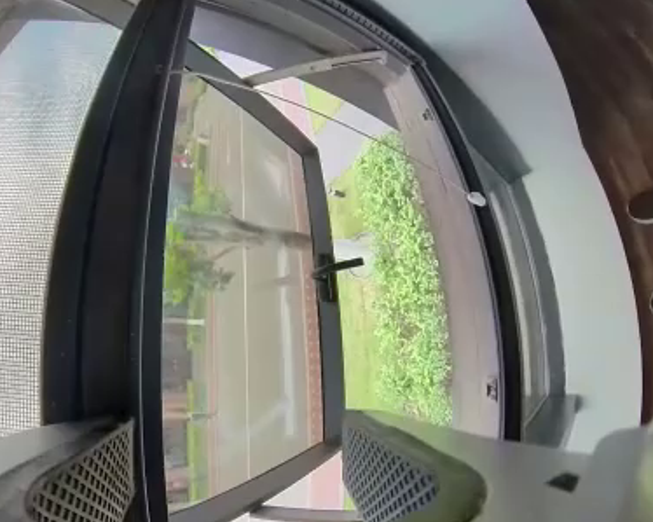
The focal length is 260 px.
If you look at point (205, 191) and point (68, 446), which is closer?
point (68, 446)

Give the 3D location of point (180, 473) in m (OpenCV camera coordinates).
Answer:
(-0.160, 0.261, 0.225)

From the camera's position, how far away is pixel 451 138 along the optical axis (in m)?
0.470

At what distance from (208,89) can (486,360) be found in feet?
2.263

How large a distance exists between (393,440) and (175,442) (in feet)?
0.961

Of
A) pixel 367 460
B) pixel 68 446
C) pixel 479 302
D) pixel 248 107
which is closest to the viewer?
pixel 68 446

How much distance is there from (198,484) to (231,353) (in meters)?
0.193

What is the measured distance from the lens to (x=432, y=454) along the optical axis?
71 mm

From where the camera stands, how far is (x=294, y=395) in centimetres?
47.8

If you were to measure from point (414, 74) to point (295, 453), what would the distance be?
2.655ft

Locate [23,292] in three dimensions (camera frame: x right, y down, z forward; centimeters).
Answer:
(-25.6, 2.1, 13.0)

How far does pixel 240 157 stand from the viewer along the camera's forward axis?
497mm

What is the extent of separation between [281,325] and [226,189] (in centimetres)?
27.6

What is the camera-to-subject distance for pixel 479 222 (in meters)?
0.416

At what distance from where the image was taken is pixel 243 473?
0.316m

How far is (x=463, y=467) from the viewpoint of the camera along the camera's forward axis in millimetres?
62

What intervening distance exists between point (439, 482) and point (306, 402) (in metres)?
0.510

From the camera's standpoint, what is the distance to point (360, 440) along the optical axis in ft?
0.321

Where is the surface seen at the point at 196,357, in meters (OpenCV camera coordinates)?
(-0.165, 0.126, 0.299)

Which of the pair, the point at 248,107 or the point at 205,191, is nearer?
the point at 205,191

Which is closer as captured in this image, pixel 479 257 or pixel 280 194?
pixel 479 257

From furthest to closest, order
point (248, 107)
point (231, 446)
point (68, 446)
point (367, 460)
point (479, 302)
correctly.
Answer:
point (248, 107), point (479, 302), point (231, 446), point (367, 460), point (68, 446)

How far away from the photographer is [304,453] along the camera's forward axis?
45.5 cm
